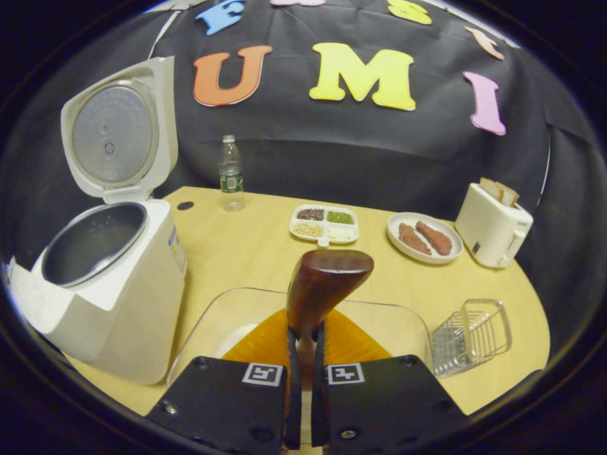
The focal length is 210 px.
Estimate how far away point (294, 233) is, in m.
0.430
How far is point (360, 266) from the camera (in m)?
0.075
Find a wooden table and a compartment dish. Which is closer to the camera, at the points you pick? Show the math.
Wooden table: pixel (250, 247), depth ≈ 39.3 cm
Compartment dish: pixel (323, 223), depth ≈ 47.5 cm
Depths: 39.3 < 47.5
Closer: wooden table
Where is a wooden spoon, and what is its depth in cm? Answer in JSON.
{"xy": [327, 276], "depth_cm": 7.4}
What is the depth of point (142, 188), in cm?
22.9
